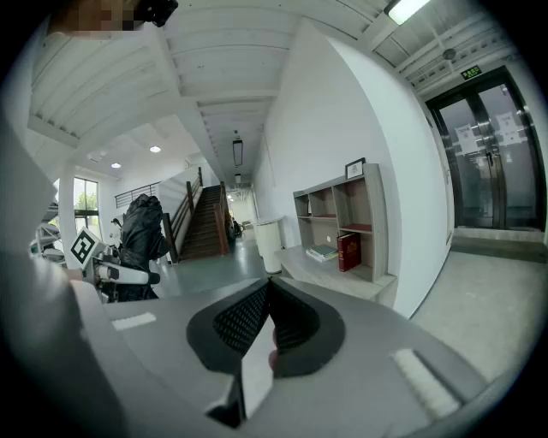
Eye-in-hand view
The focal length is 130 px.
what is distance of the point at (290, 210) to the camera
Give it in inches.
73.8 in.

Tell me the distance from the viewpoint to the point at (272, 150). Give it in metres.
2.070 m.

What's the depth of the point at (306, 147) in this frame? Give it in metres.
1.140 m.

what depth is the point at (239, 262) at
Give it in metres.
2.440 m.

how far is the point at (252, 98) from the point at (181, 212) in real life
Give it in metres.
3.770 m.

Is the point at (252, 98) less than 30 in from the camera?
No.

